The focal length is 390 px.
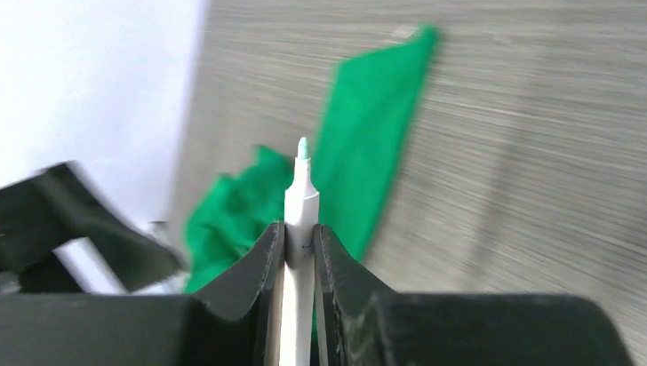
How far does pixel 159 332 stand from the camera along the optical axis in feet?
0.10

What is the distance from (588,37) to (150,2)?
0.61 meters

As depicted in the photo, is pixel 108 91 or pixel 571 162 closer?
pixel 571 162

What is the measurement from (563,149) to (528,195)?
3.1 cm

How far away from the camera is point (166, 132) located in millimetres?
690

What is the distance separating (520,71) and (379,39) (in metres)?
0.12

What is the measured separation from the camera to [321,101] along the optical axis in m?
0.38

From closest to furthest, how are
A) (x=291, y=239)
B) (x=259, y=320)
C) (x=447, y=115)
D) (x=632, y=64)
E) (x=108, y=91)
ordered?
(x=259, y=320), (x=291, y=239), (x=632, y=64), (x=447, y=115), (x=108, y=91)

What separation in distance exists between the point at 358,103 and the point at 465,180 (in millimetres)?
112

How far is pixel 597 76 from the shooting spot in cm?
20.4

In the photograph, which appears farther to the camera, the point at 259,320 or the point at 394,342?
the point at 259,320

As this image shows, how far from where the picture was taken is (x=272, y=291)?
0.281 feet

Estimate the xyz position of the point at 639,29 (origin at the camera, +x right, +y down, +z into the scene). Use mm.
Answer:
(154, -75, 193)

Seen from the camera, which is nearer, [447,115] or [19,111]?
[447,115]

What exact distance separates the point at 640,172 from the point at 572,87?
0.181 ft

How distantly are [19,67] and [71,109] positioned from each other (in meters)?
0.09

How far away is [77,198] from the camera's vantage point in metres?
0.24

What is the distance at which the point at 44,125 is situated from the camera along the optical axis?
57.3 centimetres

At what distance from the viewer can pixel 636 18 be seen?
194 millimetres

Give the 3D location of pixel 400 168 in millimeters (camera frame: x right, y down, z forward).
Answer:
(58, -11, 295)

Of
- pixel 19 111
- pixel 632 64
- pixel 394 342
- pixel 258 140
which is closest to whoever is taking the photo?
pixel 394 342

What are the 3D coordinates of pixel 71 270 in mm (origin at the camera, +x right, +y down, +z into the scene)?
(-164, 57, 240)

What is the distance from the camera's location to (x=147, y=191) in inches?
27.78
